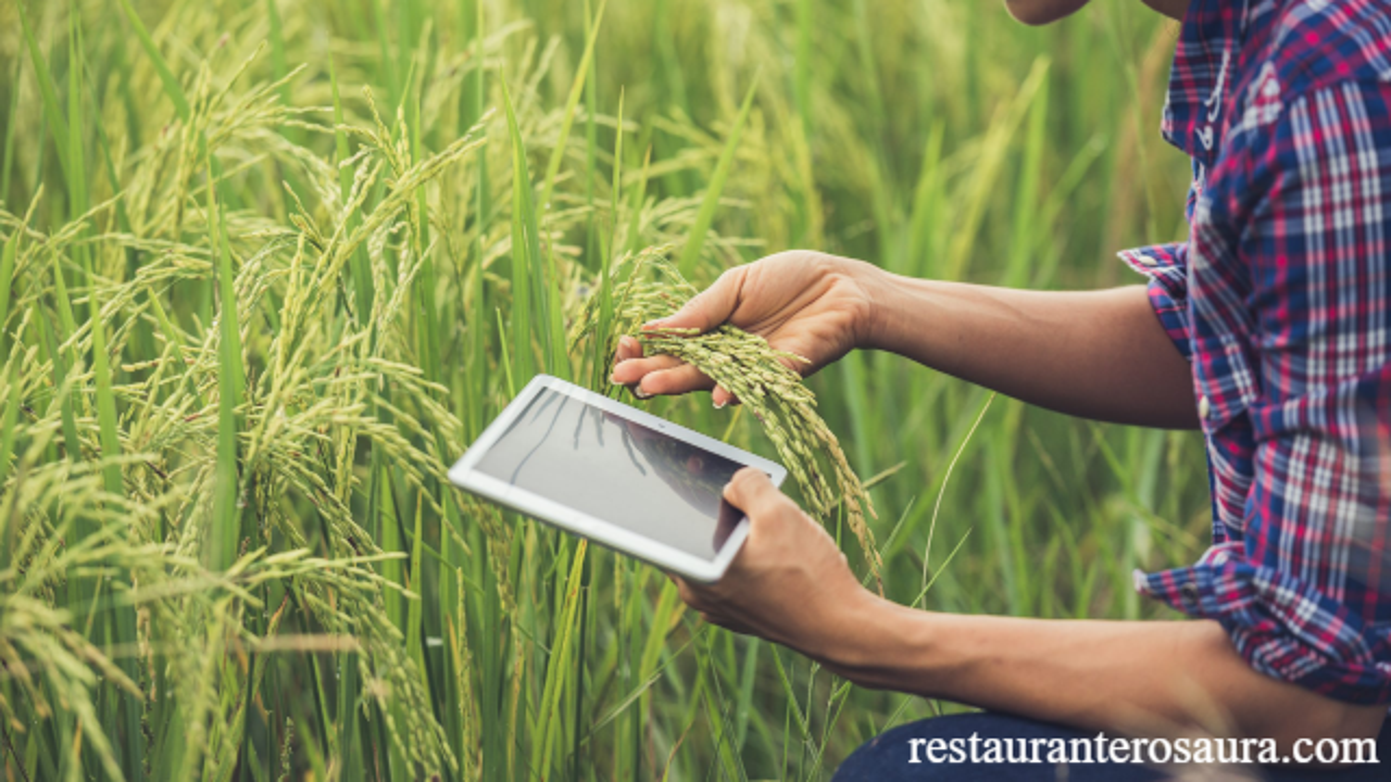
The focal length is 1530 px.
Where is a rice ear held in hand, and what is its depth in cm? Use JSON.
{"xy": [744, 381], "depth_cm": 106.0}
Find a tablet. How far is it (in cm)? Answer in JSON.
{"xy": [611, 476], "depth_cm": 106.8}
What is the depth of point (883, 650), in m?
1.039
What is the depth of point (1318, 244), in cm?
93.3
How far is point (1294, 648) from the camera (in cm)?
96.0
